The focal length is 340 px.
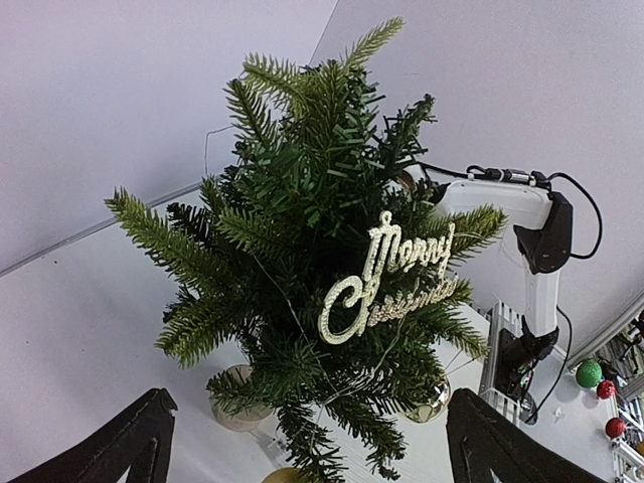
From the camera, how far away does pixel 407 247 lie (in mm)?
169

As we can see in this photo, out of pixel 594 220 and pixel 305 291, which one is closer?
pixel 305 291

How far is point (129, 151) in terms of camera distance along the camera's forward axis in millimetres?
494

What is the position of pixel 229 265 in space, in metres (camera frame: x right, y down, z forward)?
(-0.044, 0.015, 0.177)

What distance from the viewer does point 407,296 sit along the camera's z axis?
17.3cm

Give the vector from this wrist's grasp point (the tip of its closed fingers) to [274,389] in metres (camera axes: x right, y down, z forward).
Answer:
(-0.021, 0.032, 0.082)

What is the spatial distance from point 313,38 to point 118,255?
2.073 ft

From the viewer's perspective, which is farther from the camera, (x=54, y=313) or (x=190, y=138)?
(x=190, y=138)

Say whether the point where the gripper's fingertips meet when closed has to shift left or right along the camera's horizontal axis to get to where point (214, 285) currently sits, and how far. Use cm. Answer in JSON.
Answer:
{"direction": "left", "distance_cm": 5.1}

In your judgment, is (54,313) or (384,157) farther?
(54,313)

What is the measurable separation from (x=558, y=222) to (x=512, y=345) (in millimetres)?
382

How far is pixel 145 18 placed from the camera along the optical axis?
0.35 metres

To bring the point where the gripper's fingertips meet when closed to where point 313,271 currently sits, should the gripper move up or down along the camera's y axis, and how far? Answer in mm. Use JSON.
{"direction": "up", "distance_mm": 36}

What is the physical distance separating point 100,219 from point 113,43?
30.5cm

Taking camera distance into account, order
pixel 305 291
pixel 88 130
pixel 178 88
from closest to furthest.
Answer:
pixel 305 291, pixel 88 130, pixel 178 88

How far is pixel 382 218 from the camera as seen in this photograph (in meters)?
0.15

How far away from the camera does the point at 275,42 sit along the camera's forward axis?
62.3cm

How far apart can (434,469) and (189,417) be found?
363 millimetres

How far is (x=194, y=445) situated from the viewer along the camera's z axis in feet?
1.09

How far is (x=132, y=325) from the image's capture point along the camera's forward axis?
16.26 inches

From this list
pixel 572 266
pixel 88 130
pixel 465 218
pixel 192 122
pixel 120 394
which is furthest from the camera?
pixel 572 266

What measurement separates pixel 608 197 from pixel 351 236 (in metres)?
0.78

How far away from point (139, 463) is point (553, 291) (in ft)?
1.95

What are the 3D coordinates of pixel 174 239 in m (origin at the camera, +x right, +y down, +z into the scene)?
(-0.065, 0.002, 0.154)

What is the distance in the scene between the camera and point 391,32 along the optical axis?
178 mm

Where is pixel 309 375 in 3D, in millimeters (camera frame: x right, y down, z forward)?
(-2, 69, 161)

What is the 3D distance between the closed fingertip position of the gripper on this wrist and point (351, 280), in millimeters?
67
